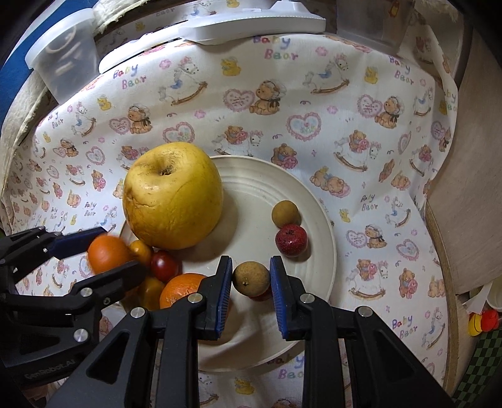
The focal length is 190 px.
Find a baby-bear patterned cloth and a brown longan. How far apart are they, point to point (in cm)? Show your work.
Baby-bear patterned cloth: pixel (360, 156), depth ≈ 17.8 cm
Brown longan: pixel (285, 213), depth ≈ 16.3 cm
Difference across the image ≈ 10.8 cm
Depth difference = 17.8 - 16.3 = 1.5 cm
Total distance = √(difference across the image² + depth difference²) = √(10.8² + 1.5²) = 10.9 cm
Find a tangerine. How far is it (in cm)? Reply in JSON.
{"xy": [182, 290], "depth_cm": 11.4}
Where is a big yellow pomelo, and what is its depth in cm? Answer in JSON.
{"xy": [172, 195], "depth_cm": 11.7}
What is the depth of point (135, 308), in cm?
6.6
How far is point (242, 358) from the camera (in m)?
0.106
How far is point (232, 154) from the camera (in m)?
0.209
